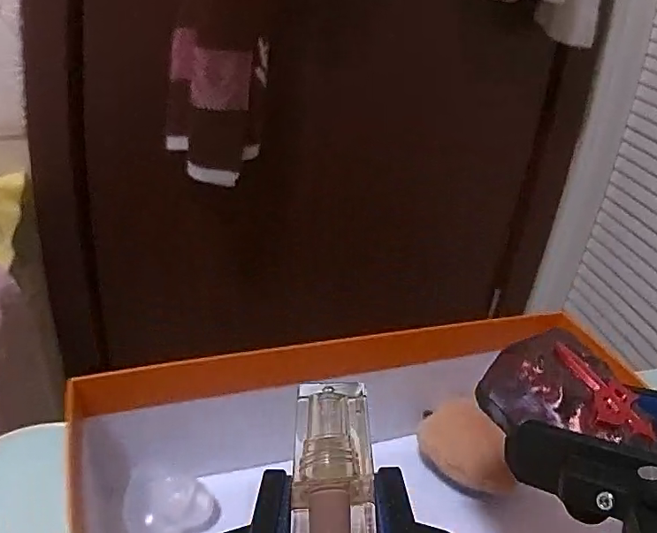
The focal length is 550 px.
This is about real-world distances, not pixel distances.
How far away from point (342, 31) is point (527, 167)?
0.37 metres

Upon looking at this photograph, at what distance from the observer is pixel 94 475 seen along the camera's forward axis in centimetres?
17.7

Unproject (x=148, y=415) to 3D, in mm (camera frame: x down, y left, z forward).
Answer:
(56, 70, 197)

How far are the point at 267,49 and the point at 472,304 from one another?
55.9 cm

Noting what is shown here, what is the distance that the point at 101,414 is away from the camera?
0.617 ft

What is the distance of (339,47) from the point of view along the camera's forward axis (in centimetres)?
65.3

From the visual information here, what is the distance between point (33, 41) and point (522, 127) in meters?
0.68

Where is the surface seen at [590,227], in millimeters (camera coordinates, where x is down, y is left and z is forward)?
(-74, -426, 820)

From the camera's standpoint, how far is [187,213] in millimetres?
714

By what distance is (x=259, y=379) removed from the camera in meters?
0.21

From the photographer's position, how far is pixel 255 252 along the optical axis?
771 millimetres

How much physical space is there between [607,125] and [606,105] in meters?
0.03

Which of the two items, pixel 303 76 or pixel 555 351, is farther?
pixel 303 76

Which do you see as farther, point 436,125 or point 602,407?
point 436,125

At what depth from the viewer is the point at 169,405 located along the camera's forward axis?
0.651 ft

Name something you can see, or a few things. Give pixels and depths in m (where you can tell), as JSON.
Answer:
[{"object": "door", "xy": [376, 142], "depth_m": 0.734}, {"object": "clear lip gloss tube", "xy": [332, 522]}, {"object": "orange box", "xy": [243, 363], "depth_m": 0.204}]

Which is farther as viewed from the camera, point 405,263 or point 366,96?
point 405,263

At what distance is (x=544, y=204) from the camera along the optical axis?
84.6cm
